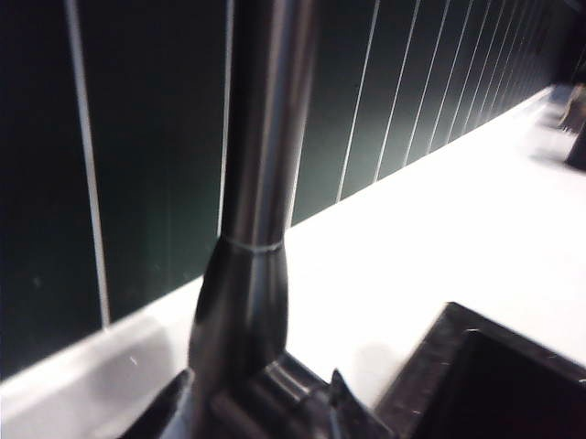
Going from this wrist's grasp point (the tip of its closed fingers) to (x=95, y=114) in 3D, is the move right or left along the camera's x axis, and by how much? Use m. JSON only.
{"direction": "left", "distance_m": 0.071}

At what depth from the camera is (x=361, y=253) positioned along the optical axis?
41.0 centimetres

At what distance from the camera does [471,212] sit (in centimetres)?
53.0

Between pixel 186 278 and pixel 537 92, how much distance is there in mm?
913

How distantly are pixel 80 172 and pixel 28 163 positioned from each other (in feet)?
0.063

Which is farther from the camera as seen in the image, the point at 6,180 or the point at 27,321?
the point at 27,321

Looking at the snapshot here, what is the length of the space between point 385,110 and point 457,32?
14.3cm

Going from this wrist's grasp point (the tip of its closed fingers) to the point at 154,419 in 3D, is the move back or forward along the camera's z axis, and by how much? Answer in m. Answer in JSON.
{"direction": "back", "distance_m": 0.017}

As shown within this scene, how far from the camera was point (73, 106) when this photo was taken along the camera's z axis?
15.4cm

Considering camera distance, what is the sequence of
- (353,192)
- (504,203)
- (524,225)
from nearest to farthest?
(353,192) → (524,225) → (504,203)

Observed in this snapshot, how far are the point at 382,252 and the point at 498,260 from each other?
0.415 ft

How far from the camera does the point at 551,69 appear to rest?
35.80 inches

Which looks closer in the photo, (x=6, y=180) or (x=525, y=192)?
(x=6, y=180)

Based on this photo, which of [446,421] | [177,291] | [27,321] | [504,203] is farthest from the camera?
[504,203]

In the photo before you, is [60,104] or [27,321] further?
[27,321]

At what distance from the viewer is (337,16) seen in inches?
10.57

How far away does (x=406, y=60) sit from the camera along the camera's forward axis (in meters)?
0.368

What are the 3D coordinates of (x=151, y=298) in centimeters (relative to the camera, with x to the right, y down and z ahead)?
(-8.2, 4.3, 23.0)

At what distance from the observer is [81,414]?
19.9 cm

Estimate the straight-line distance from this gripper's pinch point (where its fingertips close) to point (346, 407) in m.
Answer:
0.022

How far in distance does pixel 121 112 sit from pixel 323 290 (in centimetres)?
22.9

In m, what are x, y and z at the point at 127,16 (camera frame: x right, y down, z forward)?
(-0.067, -0.080, 0.163)

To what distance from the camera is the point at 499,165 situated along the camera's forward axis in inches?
27.81

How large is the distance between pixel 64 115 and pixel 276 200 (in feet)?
0.284

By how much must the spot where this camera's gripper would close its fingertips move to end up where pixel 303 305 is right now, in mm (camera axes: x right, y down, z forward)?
(11, 30, 239)

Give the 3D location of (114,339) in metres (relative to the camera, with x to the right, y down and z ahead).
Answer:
(-0.093, 0.060, 0.209)

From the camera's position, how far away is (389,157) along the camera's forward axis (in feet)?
1.392
